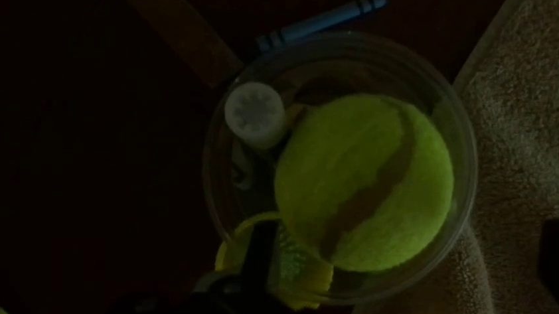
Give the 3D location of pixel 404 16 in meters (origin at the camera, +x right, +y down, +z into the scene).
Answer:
(0.069, -0.077, 0.266)

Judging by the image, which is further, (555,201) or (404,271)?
(555,201)

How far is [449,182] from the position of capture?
15.9cm

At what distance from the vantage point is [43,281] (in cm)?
28.8

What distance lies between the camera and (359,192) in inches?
5.81

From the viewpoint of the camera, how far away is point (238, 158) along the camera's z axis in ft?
0.57

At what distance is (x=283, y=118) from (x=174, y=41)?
0.12 meters

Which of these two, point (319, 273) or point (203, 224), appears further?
point (203, 224)

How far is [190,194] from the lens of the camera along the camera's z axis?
0.916 ft

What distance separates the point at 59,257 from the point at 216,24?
158mm

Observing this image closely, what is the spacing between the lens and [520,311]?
276 mm

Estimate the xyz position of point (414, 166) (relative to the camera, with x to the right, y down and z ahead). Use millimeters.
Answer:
(42, 3, 149)

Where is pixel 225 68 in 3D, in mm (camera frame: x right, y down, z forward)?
(-28, -46, 257)

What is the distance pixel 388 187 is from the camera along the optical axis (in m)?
0.15

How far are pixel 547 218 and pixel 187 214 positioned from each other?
8.11 inches

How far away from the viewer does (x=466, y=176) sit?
0.17m

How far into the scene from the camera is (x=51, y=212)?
0.930 ft

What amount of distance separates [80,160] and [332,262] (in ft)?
0.58

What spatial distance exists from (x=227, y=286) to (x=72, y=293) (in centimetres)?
21.0

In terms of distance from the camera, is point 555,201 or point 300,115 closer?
point 300,115

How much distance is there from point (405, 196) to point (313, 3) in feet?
0.50
